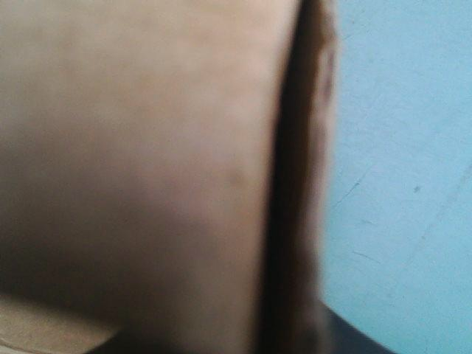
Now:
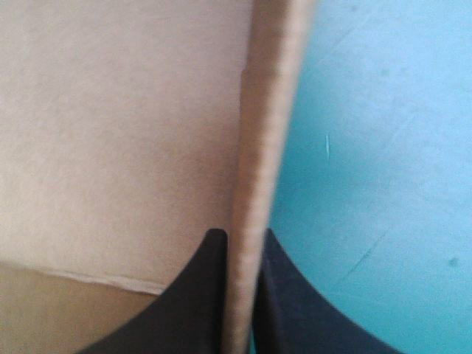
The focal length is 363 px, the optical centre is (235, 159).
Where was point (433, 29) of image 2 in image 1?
[399, 36]
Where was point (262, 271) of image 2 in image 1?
on the gripper
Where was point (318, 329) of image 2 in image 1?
on the gripper
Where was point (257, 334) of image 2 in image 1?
on the gripper
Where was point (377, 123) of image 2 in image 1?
[366, 92]
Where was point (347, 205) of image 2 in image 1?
[345, 147]
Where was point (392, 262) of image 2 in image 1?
[375, 190]
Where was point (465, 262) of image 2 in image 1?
[424, 190]
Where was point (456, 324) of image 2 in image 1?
[421, 239]
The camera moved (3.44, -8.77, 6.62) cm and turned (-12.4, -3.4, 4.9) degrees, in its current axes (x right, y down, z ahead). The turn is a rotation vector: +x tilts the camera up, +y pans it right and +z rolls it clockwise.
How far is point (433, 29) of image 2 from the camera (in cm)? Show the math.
In image 1: (399, 36)
Lens distortion: small
Corrected for the turn = (399, 36) rotated by (12.4, 3.4, -4.9) degrees = (430, -83)
Parallax in y = -83 - 29 = -112 px
Pixels from centre = -83 - 159 = -242 px
Depth = (focal length · move down - pixels from centre · move ahead) / parallax = (363 · (-8.77) - (-242) · 6.62) / (-112) = (-3183.51 - (-1602.04)) / (-112) = -1581.47 / (-112) = 14.1 cm
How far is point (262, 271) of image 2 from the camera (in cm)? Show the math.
In image 1: it moves with the camera, so can't triangulate
Depth ≈ 9.1 cm
